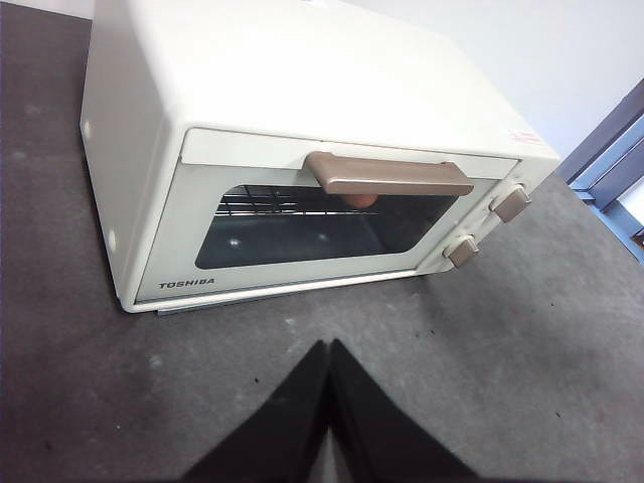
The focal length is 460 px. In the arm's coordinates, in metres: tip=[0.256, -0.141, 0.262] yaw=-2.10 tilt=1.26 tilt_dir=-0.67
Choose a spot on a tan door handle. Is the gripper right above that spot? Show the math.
Tan door handle: at (391, 176)
Spot straight below the gripper: below the picture
Error right in the picture ≈ 0.057 m
Error up in the picture ≈ 0.174 m
Picture right, in the arm's axes = (cos(yaw), sin(yaw)) = (cos(-2.10), sin(-2.10)) = (-0.505, -0.863)
Picture up, in the arm's axes = (-sin(yaw), cos(yaw)) = (0.863, -0.505)
Move = error right × picture right + error up × picture up = 0.057 × (-0.505, -0.863) + 0.174 × (0.863, -0.505) = (0.121, -0.137) m
Target = tip + move = (0.256, -0.141) + (0.121, -0.137) = (0.377, -0.278) m
Length of the move = √(0.121² + (-0.137)²) = 0.183 m
Lined up (within 0.02 m)? 0.183 ≥ 0.02, so no
